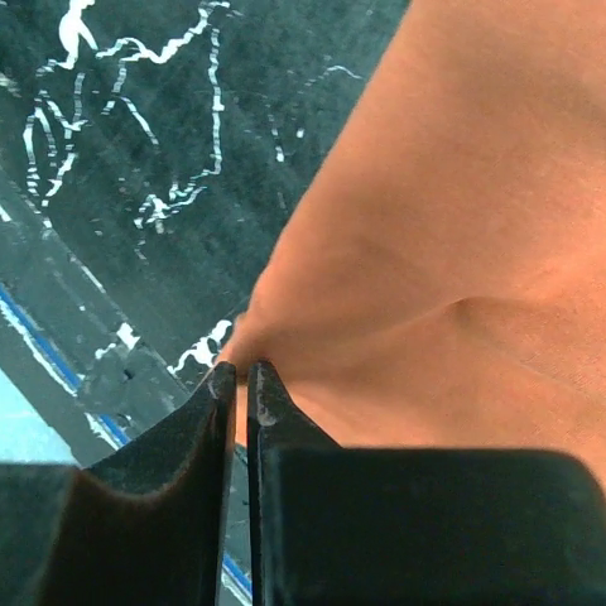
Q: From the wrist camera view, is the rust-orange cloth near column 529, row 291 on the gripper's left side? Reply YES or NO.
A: NO
